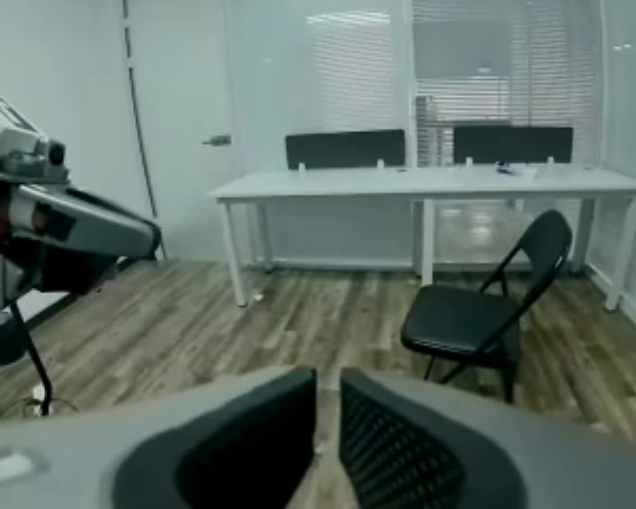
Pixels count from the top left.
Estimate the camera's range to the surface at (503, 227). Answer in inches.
80.0 in
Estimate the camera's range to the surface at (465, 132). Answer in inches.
69.3 in
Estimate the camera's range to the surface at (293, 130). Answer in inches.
80.5 in
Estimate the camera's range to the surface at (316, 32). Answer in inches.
68.8 in
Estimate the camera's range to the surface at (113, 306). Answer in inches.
82.7 in
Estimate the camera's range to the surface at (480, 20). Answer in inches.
58.1 in
